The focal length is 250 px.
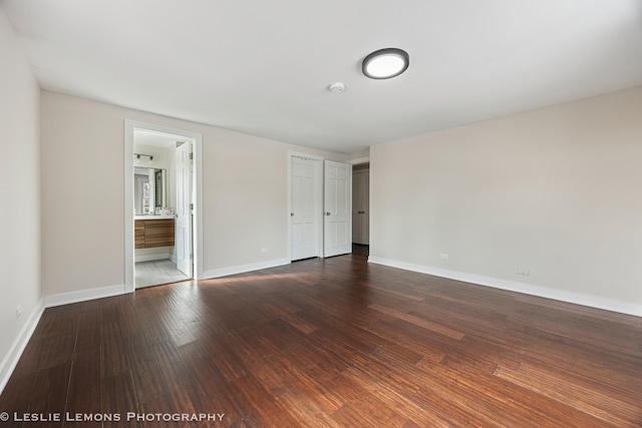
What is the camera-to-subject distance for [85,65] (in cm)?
223

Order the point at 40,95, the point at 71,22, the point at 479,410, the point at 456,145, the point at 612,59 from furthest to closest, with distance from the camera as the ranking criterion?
the point at 456,145 → the point at 40,95 → the point at 612,59 → the point at 71,22 → the point at 479,410

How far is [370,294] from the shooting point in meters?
3.29

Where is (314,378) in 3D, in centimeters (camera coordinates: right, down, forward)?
(-4, 112, 168)

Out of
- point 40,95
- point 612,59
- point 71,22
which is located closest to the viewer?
point 71,22

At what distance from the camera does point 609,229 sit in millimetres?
2812

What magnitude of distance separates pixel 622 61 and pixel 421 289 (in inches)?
118

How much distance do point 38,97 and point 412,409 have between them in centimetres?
442

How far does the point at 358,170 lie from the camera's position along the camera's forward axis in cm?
754

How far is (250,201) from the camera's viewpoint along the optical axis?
14.6 ft

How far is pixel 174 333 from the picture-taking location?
2262mm

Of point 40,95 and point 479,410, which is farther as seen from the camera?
point 40,95

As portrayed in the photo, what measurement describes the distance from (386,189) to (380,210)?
0.44 meters

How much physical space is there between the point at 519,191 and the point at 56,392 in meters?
4.94

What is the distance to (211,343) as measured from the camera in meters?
2.10

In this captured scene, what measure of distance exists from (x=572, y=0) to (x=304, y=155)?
4151 millimetres

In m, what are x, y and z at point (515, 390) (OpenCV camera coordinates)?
(1.24, 1.13, 1.58)

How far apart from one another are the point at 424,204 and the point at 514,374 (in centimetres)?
298

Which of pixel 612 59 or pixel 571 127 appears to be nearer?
pixel 612 59

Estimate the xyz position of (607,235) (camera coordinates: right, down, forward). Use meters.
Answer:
(3.27, 0.24, 2.83)

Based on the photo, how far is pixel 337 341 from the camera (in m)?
2.14

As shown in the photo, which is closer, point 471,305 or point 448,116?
point 471,305

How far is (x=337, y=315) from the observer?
264 centimetres
